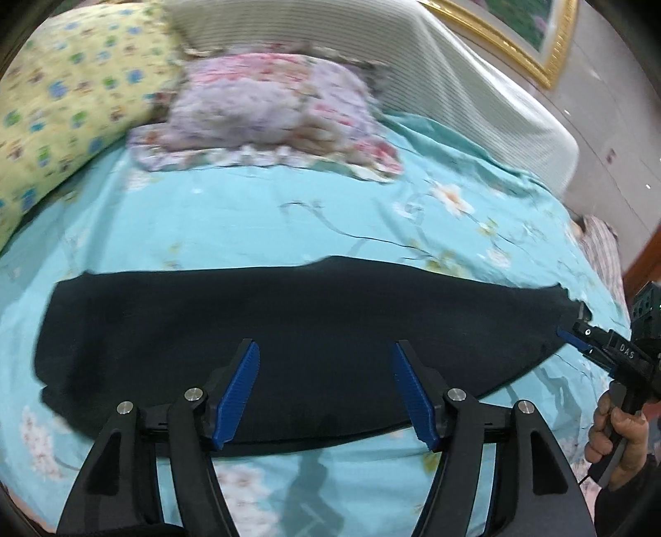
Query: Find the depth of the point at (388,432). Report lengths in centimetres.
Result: 17.8 cm
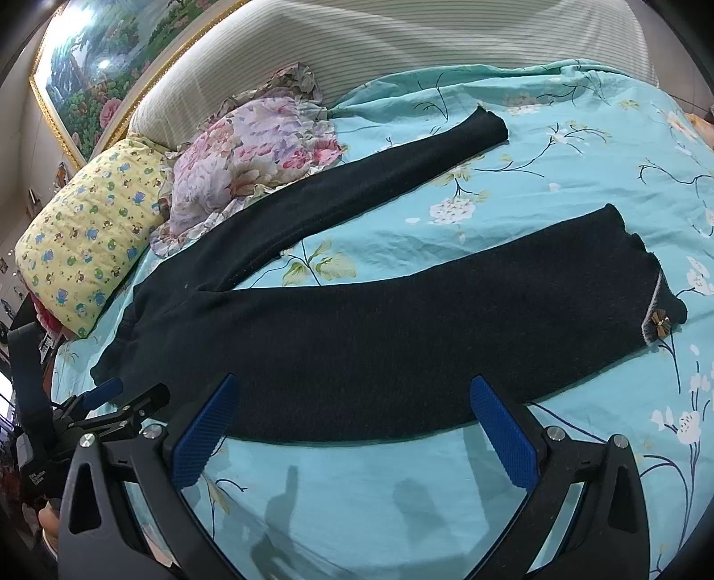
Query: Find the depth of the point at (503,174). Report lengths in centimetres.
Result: 23.4 cm
